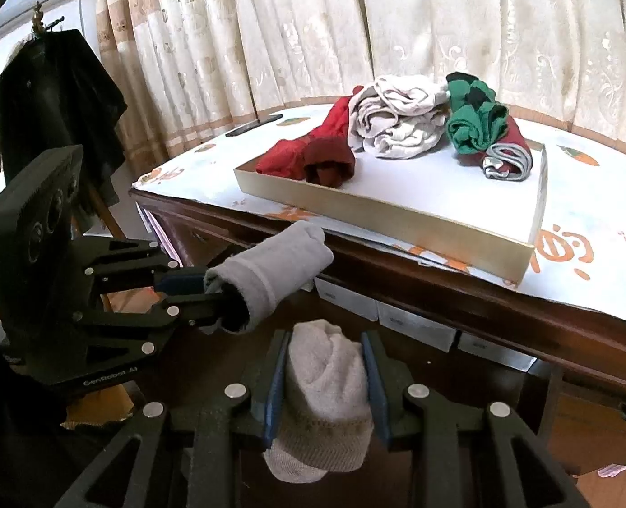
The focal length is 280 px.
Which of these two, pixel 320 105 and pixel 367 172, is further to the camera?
pixel 320 105

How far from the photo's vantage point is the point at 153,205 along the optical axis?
471mm

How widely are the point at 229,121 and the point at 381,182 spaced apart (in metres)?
0.88

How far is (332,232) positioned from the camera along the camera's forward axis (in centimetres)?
21.6

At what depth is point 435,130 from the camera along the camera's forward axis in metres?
0.29

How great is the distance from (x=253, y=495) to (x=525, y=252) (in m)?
0.30

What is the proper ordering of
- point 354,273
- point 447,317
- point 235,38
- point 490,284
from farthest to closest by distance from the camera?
1. point 235,38
2. point 354,273
3. point 447,317
4. point 490,284

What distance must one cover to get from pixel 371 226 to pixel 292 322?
7.89 inches

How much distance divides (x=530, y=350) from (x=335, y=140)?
0.27 m

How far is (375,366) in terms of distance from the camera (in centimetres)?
8.9

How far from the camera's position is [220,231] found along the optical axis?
33.3cm

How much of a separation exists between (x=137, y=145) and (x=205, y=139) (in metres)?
0.63

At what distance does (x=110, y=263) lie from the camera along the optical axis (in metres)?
0.16

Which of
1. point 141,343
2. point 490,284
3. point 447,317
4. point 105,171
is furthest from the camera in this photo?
point 105,171

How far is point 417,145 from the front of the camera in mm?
291

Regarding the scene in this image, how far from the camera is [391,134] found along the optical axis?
11.28 inches

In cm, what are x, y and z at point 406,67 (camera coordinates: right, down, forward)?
(22.3, -46.3, 54.2)

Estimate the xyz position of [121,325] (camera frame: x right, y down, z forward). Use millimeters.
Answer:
(-103, 37, 119)

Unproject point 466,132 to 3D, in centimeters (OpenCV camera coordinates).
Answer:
(15.1, -12.3, 22.5)

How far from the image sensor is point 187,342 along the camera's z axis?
1.149ft

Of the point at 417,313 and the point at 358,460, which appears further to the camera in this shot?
the point at 417,313

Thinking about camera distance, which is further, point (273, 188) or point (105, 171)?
point (105, 171)

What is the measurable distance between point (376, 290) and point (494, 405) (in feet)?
0.50
